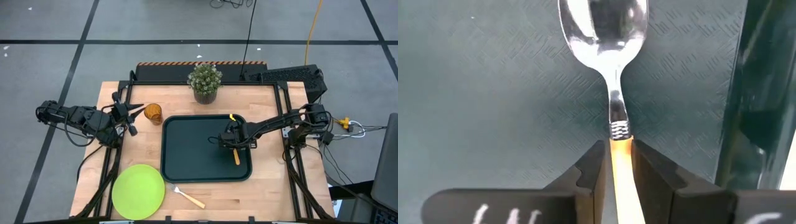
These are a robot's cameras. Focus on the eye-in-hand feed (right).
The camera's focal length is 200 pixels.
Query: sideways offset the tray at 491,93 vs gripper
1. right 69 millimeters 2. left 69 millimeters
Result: 2
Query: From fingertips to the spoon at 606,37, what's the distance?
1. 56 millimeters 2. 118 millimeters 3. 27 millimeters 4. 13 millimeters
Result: 1
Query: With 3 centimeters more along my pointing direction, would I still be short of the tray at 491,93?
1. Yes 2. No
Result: 2
